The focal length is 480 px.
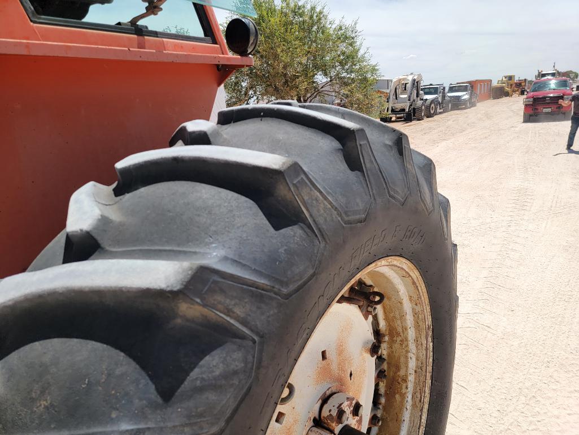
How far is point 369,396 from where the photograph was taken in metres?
1.78

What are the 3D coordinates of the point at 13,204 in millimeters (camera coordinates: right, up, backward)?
(-672, 32, -1155)

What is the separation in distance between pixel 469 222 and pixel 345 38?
16.6 m

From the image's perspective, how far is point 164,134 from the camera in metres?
1.62

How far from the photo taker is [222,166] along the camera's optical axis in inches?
38.5

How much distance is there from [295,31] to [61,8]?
19300 mm

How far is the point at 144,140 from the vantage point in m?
1.52

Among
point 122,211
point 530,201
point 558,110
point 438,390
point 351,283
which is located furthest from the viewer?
point 558,110

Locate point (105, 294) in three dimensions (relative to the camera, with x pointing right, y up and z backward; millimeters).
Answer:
(-301, -126, -779)

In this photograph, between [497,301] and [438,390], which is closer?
[438,390]

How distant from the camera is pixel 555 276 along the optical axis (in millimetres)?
4184

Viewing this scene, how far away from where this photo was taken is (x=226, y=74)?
1.95m

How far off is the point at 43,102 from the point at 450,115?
25914mm

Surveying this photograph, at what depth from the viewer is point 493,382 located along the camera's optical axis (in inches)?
111

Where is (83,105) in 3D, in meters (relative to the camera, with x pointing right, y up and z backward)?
(-0.57, 0.31, -1.31)

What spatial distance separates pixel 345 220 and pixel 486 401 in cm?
210

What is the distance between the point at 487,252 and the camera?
4930mm

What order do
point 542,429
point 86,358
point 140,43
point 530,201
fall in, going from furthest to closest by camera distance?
point 530,201, point 542,429, point 140,43, point 86,358

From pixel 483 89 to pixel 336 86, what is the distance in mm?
20437

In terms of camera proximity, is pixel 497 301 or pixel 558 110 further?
pixel 558 110

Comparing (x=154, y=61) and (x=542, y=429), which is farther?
(x=542, y=429)

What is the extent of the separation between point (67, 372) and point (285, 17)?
2062 cm

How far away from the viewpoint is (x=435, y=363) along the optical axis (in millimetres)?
1830
